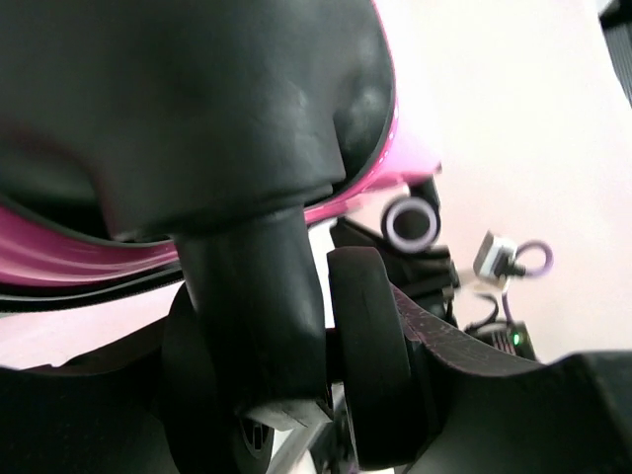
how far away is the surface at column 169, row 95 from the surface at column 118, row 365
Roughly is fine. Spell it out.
Two inches

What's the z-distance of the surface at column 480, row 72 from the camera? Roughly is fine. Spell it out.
Twenty-seven inches

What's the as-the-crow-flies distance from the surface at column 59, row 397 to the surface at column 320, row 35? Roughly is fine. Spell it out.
Three inches

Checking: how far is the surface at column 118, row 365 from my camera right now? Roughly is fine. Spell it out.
Three inches

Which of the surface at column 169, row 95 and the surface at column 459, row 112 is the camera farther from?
The surface at column 459, row 112

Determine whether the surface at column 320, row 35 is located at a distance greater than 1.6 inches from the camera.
Yes

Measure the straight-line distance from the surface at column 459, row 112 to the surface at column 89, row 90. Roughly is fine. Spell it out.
Thirty inches

